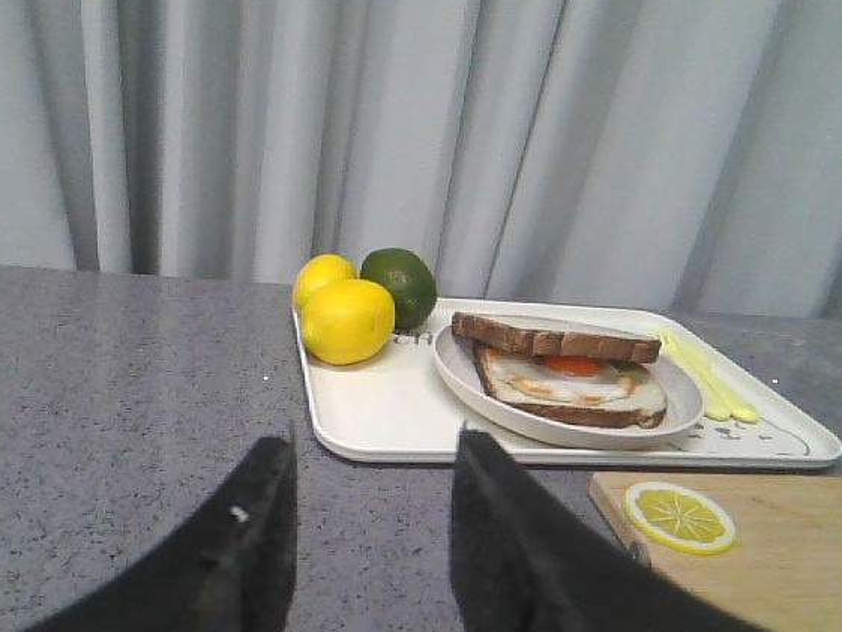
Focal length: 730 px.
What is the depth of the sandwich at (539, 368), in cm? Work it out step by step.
Real size: about 13.7 cm
Endpoints: (474, 361), (657, 383)
Size in the image = sqrt((657 - 474)^2 + (383 - 361)^2) = 184 px
Distance = focal length * real size / size in the image = 730 * 13.7 / 184 = 54.4 cm
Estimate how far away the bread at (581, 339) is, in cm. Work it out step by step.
Real size: about 15.0 cm
Endpoints: (454, 331), (659, 345)
Size in the image = sqrt((659 - 454)^2 + (345 - 331)^2) = 205 px
Distance = focal length * real size / size in the image = 730 * 15.0 / 205 = 53.4 cm
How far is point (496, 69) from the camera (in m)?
0.689
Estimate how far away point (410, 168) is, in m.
0.706
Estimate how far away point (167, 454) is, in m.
0.436
